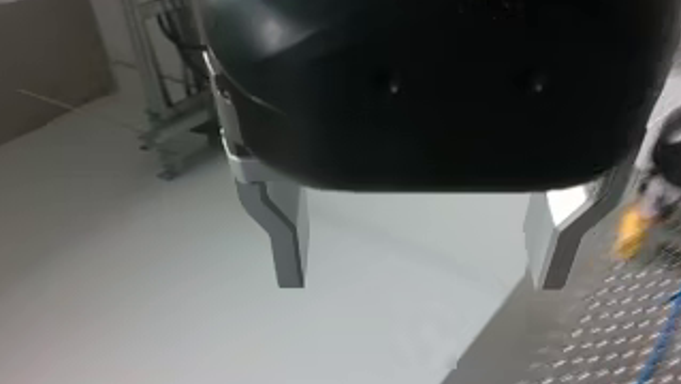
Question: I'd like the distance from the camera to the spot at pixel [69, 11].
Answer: 254 centimeters

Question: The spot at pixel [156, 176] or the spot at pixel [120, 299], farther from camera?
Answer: the spot at pixel [156, 176]

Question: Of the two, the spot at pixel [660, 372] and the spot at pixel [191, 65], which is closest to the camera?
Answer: the spot at pixel [660, 372]

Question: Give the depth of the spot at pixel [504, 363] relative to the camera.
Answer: 48 centimeters

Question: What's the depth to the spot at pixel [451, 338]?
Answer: 145 centimeters

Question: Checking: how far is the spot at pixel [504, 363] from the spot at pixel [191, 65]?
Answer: 179 centimeters

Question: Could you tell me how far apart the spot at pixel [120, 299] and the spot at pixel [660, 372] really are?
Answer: 144 centimeters

